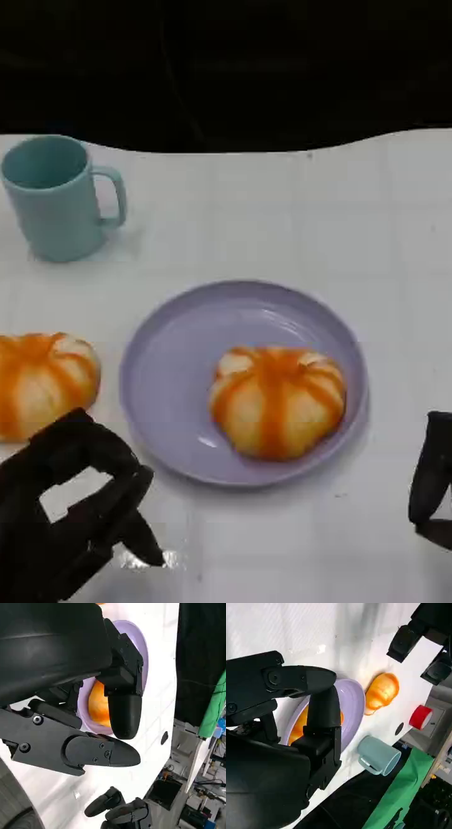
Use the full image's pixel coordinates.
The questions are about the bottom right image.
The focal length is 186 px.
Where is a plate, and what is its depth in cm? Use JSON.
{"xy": [352, 713], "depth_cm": 38.7}
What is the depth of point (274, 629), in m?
0.207
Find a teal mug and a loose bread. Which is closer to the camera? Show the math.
Teal mug: pixel (378, 755), depth: about 47.1 cm
Loose bread: pixel (382, 697), depth: about 39.3 cm
Compare the depths: 39.3 < 47.1
Closer to the camera: loose bread
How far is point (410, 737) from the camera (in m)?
1.971
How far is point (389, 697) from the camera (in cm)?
40.2
